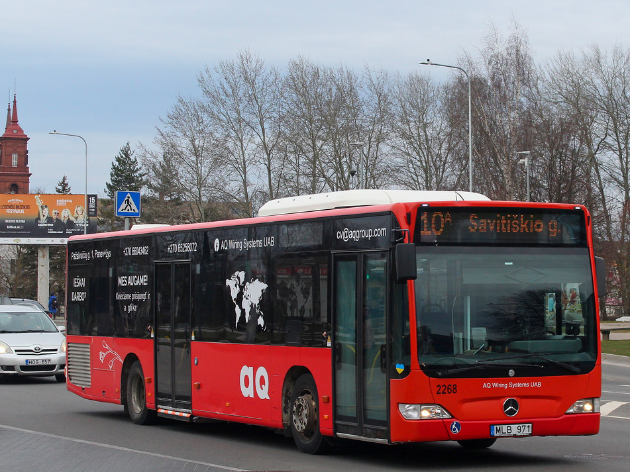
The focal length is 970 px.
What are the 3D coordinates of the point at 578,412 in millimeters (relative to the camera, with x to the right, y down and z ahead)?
(2775, 1855, 10072)

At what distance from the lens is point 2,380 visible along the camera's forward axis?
24213 millimetres

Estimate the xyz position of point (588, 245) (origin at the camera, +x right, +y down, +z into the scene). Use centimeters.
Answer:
(301, 10, 1054)

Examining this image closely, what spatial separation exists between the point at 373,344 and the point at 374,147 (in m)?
52.1

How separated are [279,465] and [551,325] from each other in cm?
325

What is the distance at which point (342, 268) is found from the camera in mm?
10799

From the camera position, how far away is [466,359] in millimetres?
9747

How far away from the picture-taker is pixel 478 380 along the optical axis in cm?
972

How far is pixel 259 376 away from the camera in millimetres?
12110

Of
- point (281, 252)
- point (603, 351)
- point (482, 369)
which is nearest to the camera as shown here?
point (482, 369)

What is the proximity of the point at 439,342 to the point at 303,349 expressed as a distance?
2104 mm

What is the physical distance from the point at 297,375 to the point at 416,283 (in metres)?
2.39

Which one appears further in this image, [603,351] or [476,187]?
[476,187]

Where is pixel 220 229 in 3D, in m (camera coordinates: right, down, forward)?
(-1.31, -0.09, 13.44)

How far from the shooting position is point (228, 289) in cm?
1308

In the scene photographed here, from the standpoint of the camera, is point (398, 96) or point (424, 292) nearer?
point (424, 292)

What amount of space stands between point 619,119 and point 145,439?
53.0 meters

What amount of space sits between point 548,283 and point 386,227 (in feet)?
5.97

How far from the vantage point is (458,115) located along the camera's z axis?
5422 cm

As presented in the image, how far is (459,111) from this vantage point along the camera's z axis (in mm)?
54623

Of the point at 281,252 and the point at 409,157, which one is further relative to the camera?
the point at 409,157

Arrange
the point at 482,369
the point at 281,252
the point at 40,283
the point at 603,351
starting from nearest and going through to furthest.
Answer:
the point at 482,369 → the point at 281,252 → the point at 603,351 → the point at 40,283

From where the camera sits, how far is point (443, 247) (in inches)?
392
